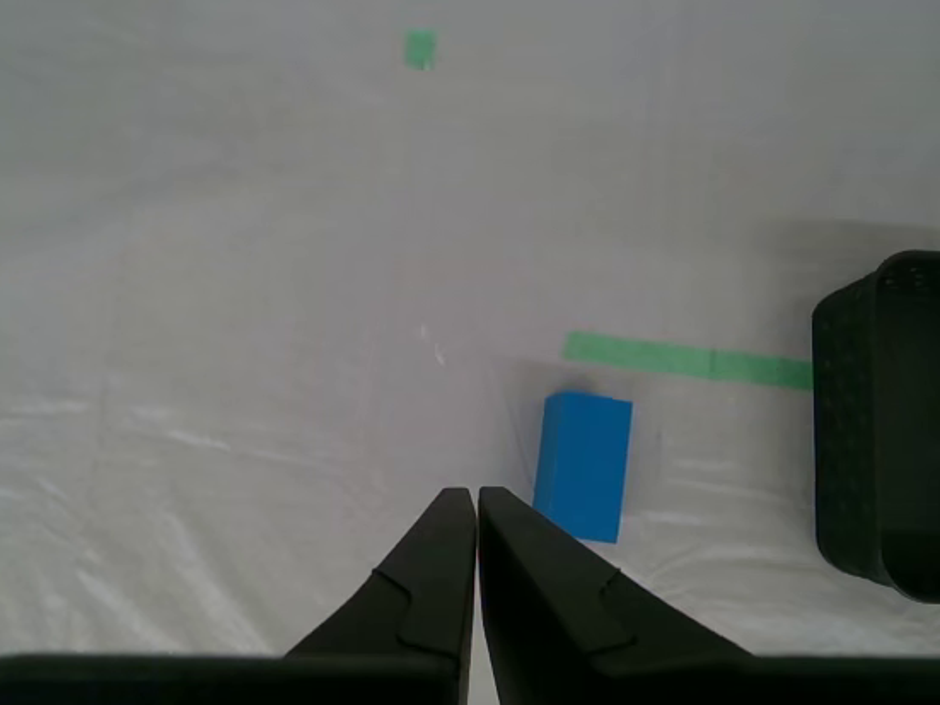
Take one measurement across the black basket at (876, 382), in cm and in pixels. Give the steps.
Physical size ≈ 17.0 cm
Opposite edges: (876, 272), (876, 581)
Size in the image = 581 − 272 = 309 px
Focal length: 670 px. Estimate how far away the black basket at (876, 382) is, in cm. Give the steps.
Depth = focal length × physical size / size in the image = 670 × 17.0 / 309 = 36.9 cm
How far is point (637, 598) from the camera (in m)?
0.068
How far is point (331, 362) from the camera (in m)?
0.408
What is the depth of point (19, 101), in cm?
41.6
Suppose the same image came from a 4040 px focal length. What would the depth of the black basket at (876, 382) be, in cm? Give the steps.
Depth = focal length × physical size / size in the image = 4040 × 17.0 / 309 = 222.3 cm
